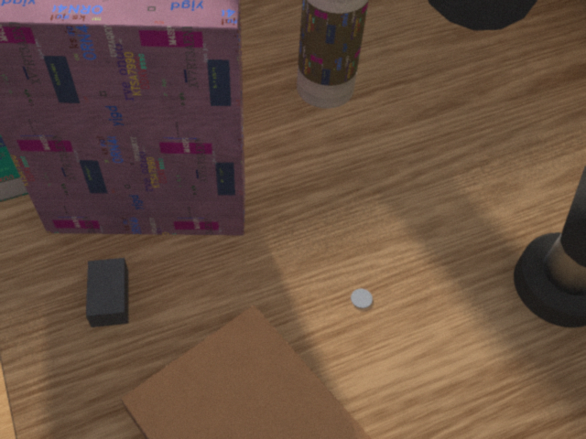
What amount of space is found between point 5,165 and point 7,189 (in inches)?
1.05

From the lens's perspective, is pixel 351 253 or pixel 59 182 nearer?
pixel 59 182

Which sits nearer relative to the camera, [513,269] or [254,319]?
[254,319]

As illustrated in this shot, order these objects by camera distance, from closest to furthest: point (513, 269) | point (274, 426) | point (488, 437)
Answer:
point (274, 426) < point (488, 437) < point (513, 269)

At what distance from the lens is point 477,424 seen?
63.5 cm

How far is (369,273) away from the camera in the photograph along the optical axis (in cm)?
72.4

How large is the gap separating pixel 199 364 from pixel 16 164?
0.258 meters

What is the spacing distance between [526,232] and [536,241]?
50mm

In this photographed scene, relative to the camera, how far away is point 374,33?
950mm

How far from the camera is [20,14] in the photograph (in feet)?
1.659

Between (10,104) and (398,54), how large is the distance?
54.4 cm

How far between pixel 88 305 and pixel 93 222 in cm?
10.3

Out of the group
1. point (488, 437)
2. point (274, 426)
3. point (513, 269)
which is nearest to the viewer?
point (274, 426)

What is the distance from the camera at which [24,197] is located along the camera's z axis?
762 mm

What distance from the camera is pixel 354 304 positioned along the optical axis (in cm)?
70.0

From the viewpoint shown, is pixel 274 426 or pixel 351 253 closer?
pixel 274 426

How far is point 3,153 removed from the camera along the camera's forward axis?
75.6 cm

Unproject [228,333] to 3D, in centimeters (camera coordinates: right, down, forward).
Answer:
(-6.2, 10.9, 64.0)

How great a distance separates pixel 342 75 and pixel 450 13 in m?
0.394

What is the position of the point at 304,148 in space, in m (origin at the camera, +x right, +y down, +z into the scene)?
(0.014, -0.087, 0.822)

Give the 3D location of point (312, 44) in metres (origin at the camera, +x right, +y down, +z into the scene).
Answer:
(0.023, -0.207, 0.786)

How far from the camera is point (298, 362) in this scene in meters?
0.626

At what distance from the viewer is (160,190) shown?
67.4 centimetres
